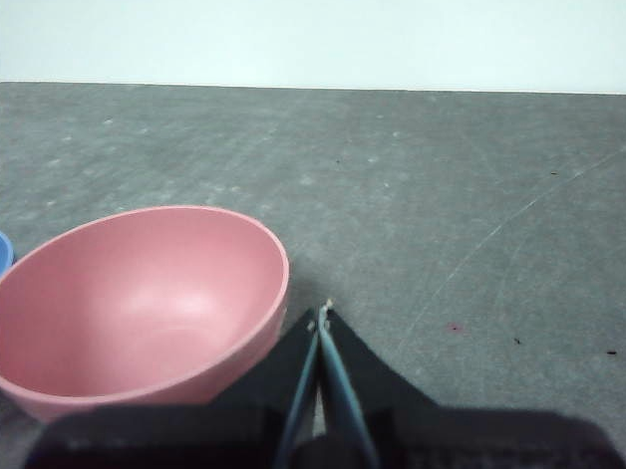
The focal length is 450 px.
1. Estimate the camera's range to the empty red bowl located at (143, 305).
About 11.5 in.
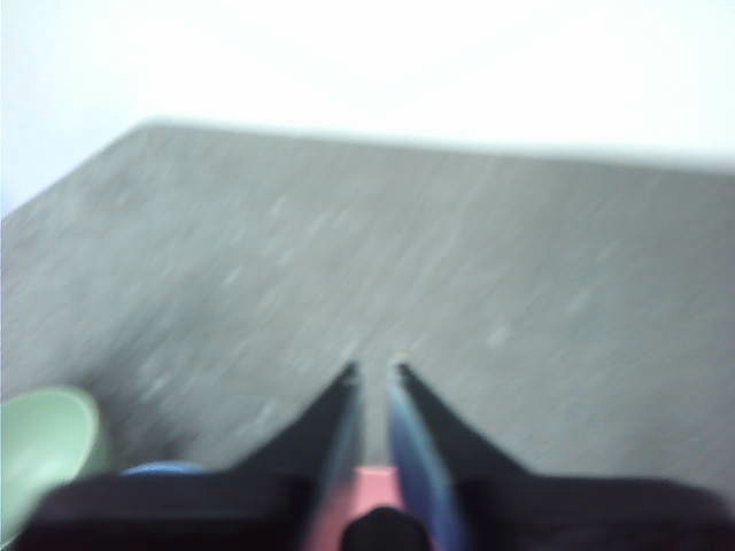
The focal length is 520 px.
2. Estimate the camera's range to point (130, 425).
About 18.6 in.
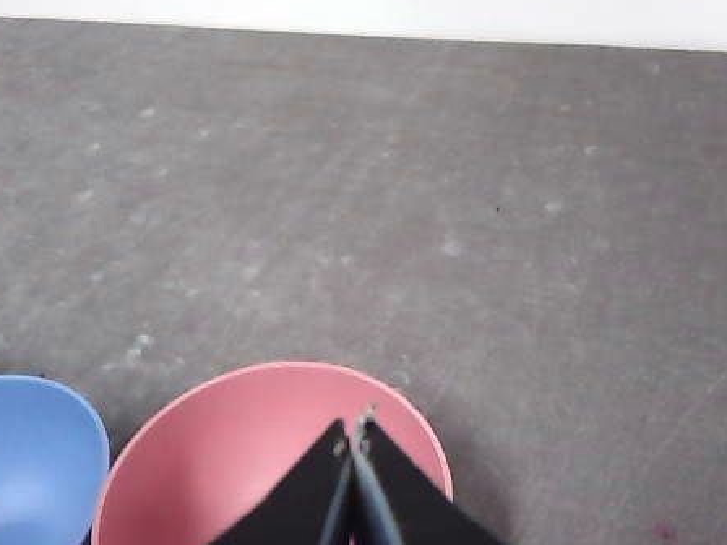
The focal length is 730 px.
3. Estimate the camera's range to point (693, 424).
About 15.5 in.
